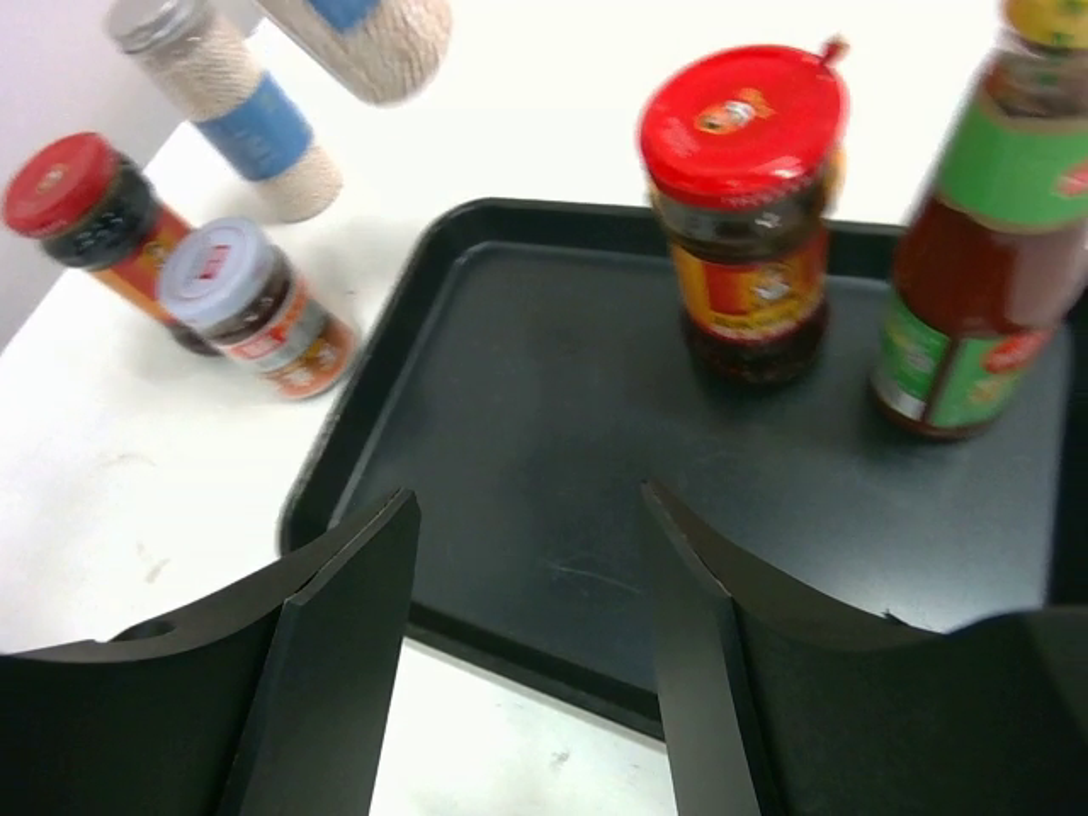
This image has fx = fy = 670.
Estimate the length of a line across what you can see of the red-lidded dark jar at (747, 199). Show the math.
Actual span ≈ 13.7 cm
Opposite edges: (739, 50), (759, 383)
Span in pixels = √((759 − 739)² + (383 − 50)²) = 334 px
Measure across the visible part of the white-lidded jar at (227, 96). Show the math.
Actual span ≈ 5.3 cm
Opposite edges: (197, 126), (260, 66)
Span in pixels = √((260 − 197)² + (126 − 66)²) = 87 px
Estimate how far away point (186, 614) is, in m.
0.081
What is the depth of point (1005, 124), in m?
0.155
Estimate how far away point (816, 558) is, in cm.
27.2
